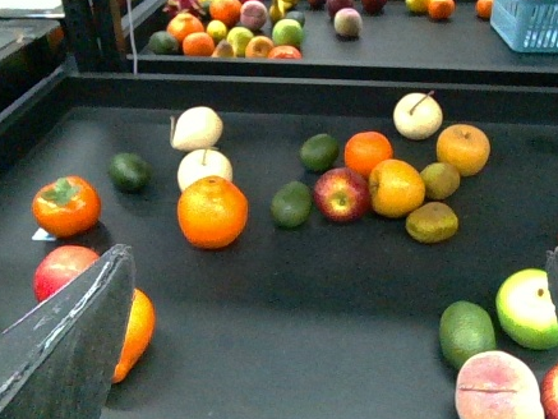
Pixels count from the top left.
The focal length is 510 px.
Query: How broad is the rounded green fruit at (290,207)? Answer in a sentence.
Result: It's about 0.06 metres across.
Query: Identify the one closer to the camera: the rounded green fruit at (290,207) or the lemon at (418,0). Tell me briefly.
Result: The rounded green fruit.
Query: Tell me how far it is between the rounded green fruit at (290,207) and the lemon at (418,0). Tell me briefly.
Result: Just about 1.21 metres.
